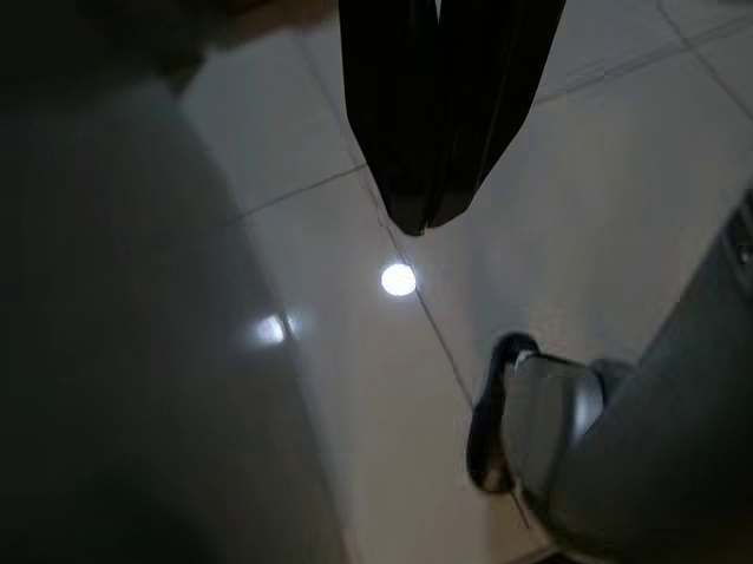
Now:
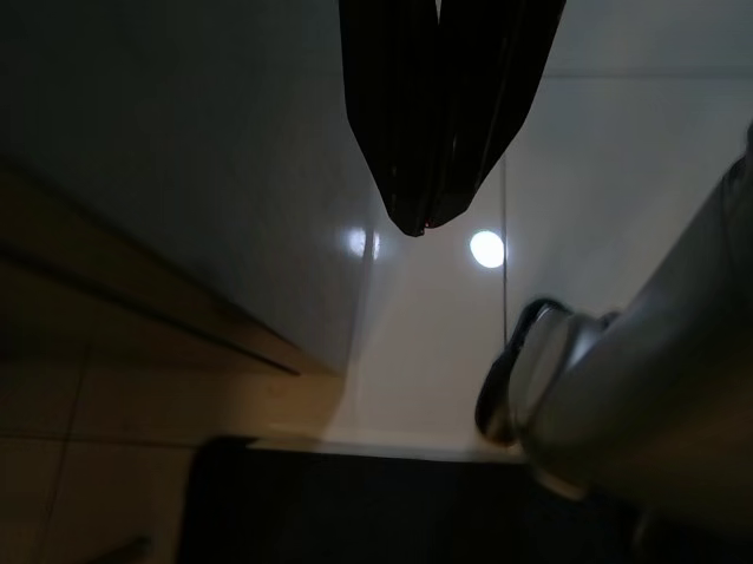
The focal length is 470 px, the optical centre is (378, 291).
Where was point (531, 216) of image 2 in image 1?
[585, 301]
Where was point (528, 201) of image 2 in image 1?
[575, 288]
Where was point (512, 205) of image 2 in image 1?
[564, 298]
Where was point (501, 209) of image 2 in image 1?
[554, 306]
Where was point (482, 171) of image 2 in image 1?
on the gripper
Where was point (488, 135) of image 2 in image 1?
on the gripper
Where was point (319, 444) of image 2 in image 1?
out of view
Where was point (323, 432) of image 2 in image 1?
out of view
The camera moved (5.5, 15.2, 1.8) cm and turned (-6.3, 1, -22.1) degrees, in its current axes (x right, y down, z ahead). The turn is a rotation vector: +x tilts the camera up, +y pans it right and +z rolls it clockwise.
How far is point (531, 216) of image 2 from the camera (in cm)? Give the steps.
In image 1: (585, 301)
Lens distortion: small
Corrected for the turn = (585, 301) rotated by (6.3, -1, 22.1) degrees = (565, 325)
Disparity in y = 325 - 216 = 109 px
Pixels from centre = 325 - 291 = 34 px
Depth = (focal length * move down - pixels from centre * move ahead) / disparity = (470 * 15.2 - 34 * 1.8) / 109 = (7144 - 61.2) / 109 = 7082.8 / 109 = 65.0 cm
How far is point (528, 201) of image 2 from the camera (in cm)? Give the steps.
In image 1: (575, 288)
Lens distortion: small
Corrected for the turn = (575, 288) rotated by (6.3, -1, 22.1) degrees = (562, 310)
Disparity in y = 310 - 201 = 109 px
Pixels from centre = 310 - 291 = 19 px
Depth = (focal length * move down - pixels from centre * move ahead) / disparity = (470 * 15.2 - 19 * 1.8) / 109 = (7144 - 34.2) / 109 = 7109.8 / 109 = 65.2 cm
